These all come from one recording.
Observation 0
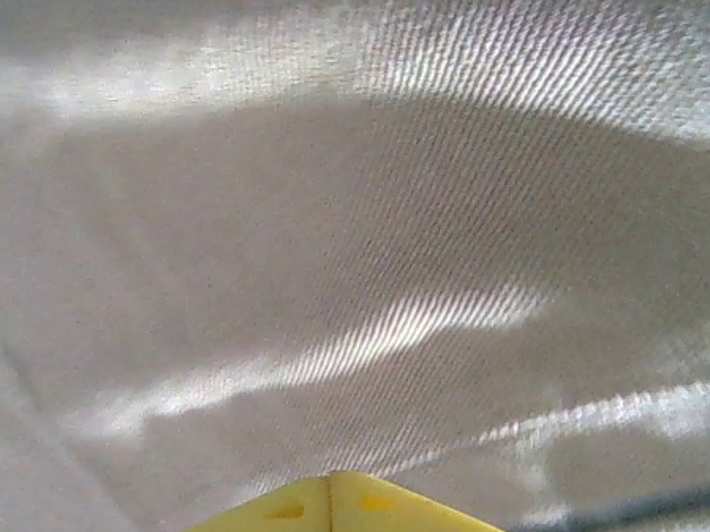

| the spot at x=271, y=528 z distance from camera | 0.073 meters |
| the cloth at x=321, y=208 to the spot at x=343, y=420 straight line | 0.056 meters |
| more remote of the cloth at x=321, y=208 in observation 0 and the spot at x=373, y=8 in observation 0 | the cloth at x=321, y=208 in observation 0 |
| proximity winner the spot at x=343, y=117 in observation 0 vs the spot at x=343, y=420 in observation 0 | the spot at x=343, y=117 in observation 0 |
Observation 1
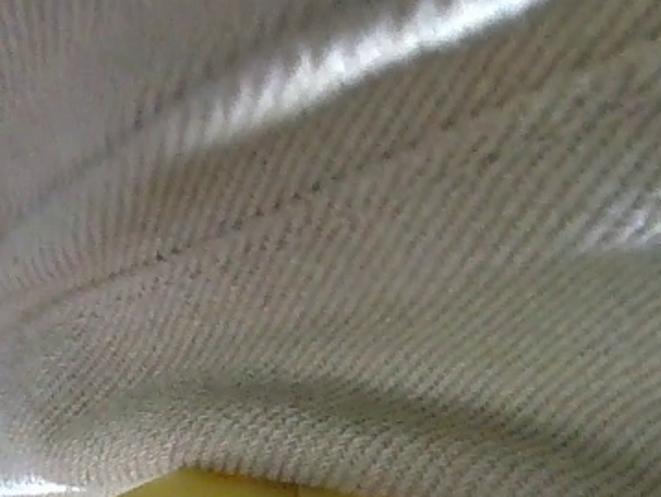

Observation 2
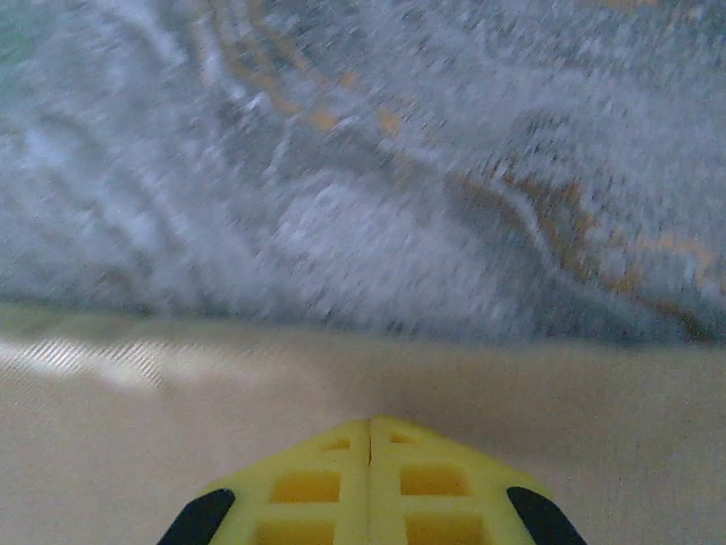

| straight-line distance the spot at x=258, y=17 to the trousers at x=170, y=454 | 0.128 meters |
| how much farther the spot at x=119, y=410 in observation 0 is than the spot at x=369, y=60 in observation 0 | 0.086 meters |
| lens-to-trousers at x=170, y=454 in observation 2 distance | 0.139 meters |
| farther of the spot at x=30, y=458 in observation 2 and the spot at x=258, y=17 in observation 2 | the spot at x=30, y=458 in observation 2 |
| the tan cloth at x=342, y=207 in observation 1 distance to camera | 0.062 meters |
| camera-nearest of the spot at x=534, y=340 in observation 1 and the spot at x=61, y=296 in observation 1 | the spot at x=534, y=340 in observation 1 |
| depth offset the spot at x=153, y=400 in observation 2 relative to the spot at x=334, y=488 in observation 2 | 0.061 meters |
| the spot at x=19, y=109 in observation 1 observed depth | 0.073 meters |
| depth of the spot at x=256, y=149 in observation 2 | 0.107 meters |
